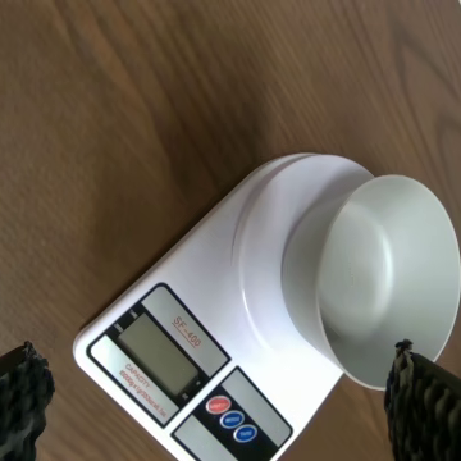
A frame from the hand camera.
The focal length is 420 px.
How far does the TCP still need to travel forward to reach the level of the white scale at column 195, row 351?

Still 4.6 inches.

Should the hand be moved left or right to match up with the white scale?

The answer is left.

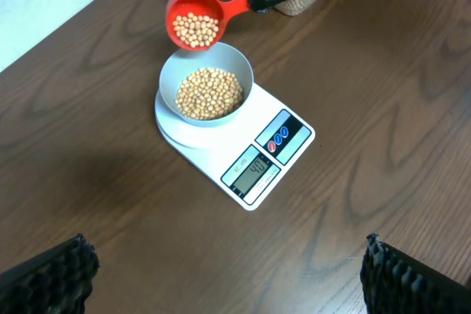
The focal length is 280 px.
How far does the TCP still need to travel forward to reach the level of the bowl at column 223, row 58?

Still 13.6 inches.

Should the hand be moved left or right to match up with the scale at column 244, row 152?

The answer is right.

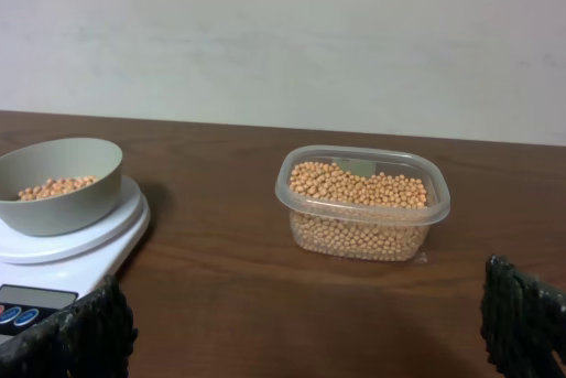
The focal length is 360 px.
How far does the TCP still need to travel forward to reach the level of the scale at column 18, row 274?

Still 6.4 inches.

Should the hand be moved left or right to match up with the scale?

The answer is left.

